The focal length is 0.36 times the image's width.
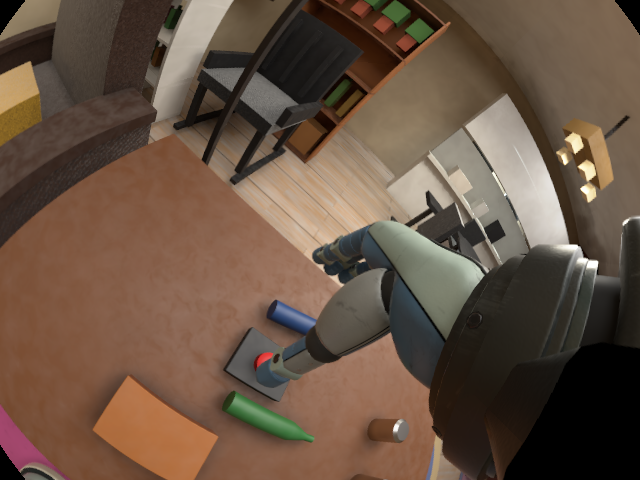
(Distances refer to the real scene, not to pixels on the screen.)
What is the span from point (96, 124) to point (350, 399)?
1.091m

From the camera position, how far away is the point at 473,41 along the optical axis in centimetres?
218.3

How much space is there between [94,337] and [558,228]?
17.756ft

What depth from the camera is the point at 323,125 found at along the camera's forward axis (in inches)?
94.43

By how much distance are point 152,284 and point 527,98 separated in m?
5.169

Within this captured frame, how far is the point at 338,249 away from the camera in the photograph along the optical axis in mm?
148

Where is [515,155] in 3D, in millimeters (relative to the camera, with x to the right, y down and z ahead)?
(2987, -1291, 2427)

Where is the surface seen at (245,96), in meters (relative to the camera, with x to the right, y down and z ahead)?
(-0.515, -0.992, 1.311)

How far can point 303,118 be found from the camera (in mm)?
1579

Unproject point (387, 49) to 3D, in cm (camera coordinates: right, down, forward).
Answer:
(61.8, -174.3, 152.1)

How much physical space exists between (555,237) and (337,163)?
438.3 centimetres

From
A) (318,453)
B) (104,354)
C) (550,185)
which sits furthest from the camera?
(550,185)

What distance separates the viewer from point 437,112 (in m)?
3.267

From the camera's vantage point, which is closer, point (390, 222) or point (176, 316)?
point (390, 222)

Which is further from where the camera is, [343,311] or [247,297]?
[247,297]

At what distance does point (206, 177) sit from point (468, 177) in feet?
12.237

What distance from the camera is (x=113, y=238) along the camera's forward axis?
1.098 ft

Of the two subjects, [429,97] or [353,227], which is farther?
[429,97]

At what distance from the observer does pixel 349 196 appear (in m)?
2.672

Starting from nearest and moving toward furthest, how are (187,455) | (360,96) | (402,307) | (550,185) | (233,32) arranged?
(402,307)
(187,455)
(360,96)
(233,32)
(550,185)

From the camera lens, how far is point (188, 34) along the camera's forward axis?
0.909 meters

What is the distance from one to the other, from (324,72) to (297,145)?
3.108 ft

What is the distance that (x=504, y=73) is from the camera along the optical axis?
2275mm
